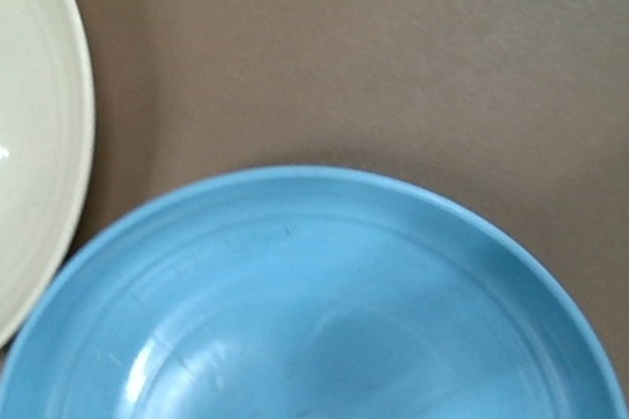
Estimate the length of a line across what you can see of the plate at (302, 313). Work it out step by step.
Real size ≈ 18.4 cm
Edge pixels: (14, 345), (625, 407)
Apparent size = √((625 − 14)² + (407 − 345)²) = 614 px
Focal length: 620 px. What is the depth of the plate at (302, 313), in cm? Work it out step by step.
Depth = focal length × real size / apparent size = 620 × 18.4 / 614 = 18.6 cm
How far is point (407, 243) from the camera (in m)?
0.20
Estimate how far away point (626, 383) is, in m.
0.20
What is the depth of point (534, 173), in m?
0.20
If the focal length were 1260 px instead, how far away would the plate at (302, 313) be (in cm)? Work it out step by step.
Depth = focal length × real size / apparent size = 1260 × 18.4 / 614 = 37.8 cm
